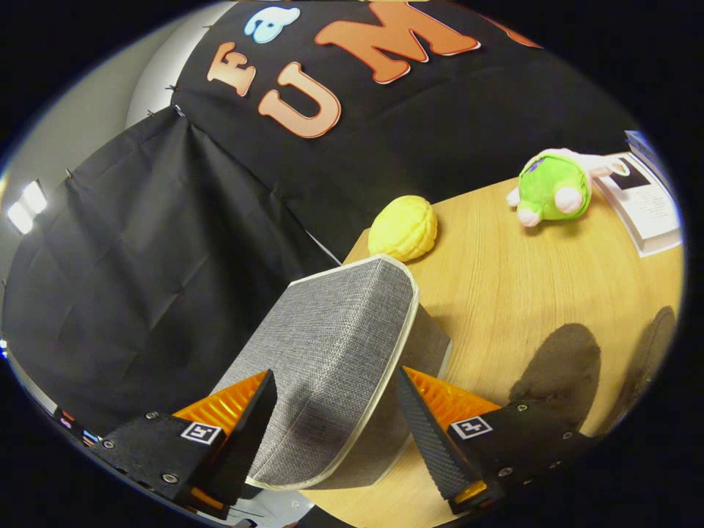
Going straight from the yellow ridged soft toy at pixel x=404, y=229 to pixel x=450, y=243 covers 10 centimetres.
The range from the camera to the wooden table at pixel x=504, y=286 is 29 centimetres.
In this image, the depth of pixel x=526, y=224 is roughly 29 centimetres.
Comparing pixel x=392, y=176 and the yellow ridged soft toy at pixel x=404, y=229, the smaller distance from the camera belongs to the yellow ridged soft toy at pixel x=404, y=229.
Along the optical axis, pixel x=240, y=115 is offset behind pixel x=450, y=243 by 28 centimetres.
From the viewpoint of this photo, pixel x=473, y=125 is 44 centimetres away.
